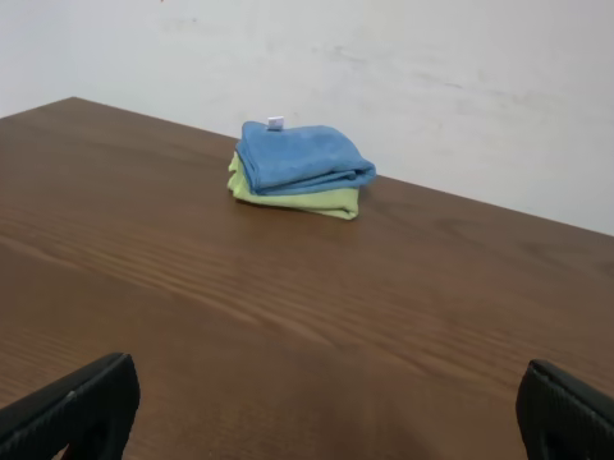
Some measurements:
Less than 30 inches between the lens and the spot at (316, 288)?

yep

How far is the white wall @ (490, 77) away from the spot at (316, 288)? No need to be exact.

16 inches

Can you see whether the spot at (476, 371) or the white wall @ (490, 77) is farther from the camera?

the white wall @ (490, 77)

does the camera sit more than 10 inches from the spot at (160, 124)

yep

What distance is the spot at (482, 396) from the camera at? No need to be exact.

12 inches

Compare the depth of the spot at (583, 403) and the spot at (571, 123). Which is farther?

the spot at (571, 123)

For this image, determine the depth of the spot at (192, 409). No need to be exact.

10 inches

